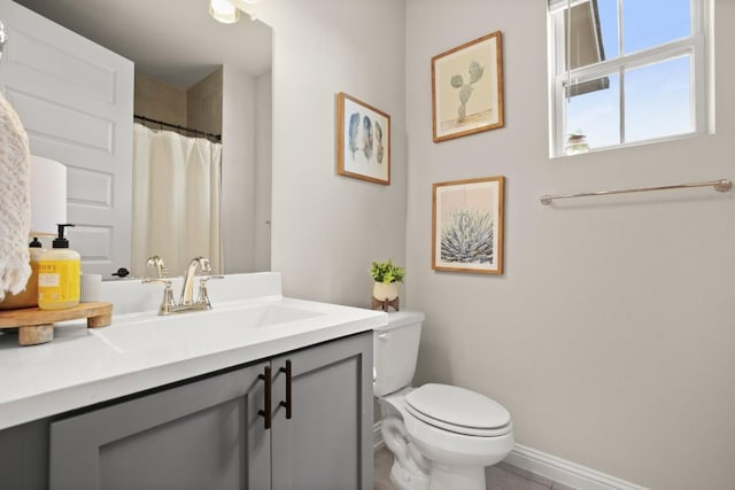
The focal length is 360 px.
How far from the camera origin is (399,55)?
220 cm

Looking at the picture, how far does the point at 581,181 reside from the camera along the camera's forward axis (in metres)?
1.62

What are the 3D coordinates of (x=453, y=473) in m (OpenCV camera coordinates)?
(0.32, 0.87, 1.37)

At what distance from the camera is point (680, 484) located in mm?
1396

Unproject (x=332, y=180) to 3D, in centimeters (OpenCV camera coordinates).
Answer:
(-17, -31, 176)

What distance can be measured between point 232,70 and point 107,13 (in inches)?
16.2

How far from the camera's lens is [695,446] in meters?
1.37

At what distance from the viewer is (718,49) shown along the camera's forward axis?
1.36 metres

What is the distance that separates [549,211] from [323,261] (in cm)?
110

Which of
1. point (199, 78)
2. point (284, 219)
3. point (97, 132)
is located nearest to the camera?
point (97, 132)

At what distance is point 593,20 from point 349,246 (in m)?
1.62

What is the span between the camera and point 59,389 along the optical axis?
51 centimetres

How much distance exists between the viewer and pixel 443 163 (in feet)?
6.76

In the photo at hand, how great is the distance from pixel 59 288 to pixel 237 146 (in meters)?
0.81

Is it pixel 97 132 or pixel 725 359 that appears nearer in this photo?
pixel 97 132

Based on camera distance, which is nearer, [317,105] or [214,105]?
[214,105]

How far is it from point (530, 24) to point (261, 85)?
1343 millimetres

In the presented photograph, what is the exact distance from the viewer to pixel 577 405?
1.62 metres

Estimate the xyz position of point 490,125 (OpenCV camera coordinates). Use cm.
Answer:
(64, -62, 187)

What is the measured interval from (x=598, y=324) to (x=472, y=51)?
1.52m

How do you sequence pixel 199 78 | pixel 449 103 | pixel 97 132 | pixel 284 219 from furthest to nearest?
pixel 449 103 > pixel 284 219 > pixel 199 78 > pixel 97 132

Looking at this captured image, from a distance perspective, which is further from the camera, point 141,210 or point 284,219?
point 284,219

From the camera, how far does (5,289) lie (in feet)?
2.00
